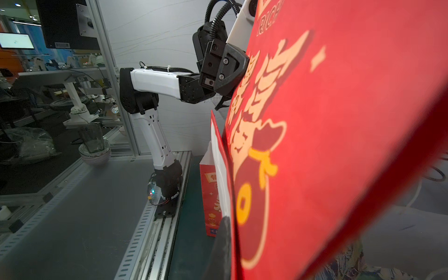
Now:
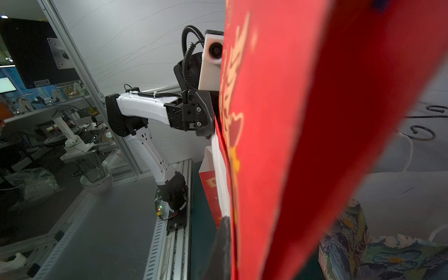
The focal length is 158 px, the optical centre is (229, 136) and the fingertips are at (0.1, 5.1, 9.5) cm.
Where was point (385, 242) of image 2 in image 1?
[379, 273]
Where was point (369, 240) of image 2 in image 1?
[363, 268]
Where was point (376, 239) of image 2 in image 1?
[371, 268]
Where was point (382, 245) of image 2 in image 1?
[375, 275]
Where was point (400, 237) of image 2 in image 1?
[395, 272]
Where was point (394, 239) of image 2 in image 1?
[389, 272]
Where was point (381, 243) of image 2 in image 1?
[375, 274]
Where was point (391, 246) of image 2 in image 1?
[385, 279]
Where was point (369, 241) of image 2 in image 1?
[363, 269]
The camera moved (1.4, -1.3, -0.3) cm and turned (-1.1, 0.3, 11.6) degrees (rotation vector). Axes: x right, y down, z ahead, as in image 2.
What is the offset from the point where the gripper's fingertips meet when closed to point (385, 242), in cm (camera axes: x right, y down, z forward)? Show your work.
Same point in image 1: (379, 273)
Lens distortion: small, but non-square pixels can throw off triangulation
Depth by eye: about 21.5 cm
Right of the camera: about 21.2 cm
Down from the camera: about 13.6 cm
From the fingertips = (right, down, depth) - fingertips = (21.2, 13.6, 21.5) - (0.1, 5.1, 9.5) = (21.1, 8.5, 12.0) cm
Between the fingers? no
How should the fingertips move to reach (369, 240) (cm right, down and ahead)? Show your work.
Same point in image 1: (363, 268)
Lens distortion: small, but non-square pixels can throw off triangulation
Depth by eye: about 22.1 cm
Right of the camera: about 19.6 cm
Down from the camera: about 13.7 cm
From the fingertips = (right, down, depth) - fingertips = (19.6, 13.7, 22.1) - (0.1, 5.1, 9.5) = (19.5, 8.6, 12.6) cm
Between the fingers? no
